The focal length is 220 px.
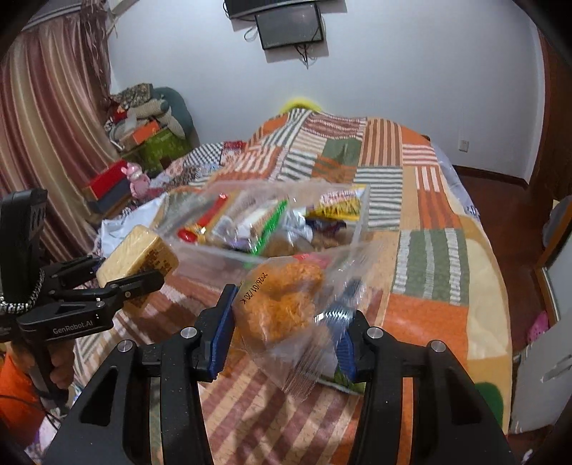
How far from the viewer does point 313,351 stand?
0.291 feet

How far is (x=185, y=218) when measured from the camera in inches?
15.54

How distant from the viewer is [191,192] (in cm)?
45.0

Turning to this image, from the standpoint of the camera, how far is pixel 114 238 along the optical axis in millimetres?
662

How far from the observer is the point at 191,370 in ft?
0.198

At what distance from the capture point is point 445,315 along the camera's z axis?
174 millimetres

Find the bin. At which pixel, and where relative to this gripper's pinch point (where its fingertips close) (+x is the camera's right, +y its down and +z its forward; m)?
[200,250], offset (-0.086, -0.022, 0.095)

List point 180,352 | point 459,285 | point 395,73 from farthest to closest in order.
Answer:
point 395,73
point 459,285
point 180,352

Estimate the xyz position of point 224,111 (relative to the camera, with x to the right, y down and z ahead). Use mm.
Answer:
(-424, -977, 1474)

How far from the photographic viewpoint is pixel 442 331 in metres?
0.164

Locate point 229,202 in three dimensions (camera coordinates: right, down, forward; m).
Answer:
(-0.070, -0.049, 0.304)

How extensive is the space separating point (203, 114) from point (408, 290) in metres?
1.843

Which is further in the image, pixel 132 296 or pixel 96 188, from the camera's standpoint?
pixel 96 188

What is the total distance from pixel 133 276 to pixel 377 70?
1586 mm

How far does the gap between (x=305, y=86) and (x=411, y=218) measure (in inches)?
52.97

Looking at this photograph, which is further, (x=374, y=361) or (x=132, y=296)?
(x=132, y=296)

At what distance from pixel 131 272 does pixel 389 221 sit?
0.355 meters

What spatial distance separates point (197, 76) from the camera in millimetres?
1278
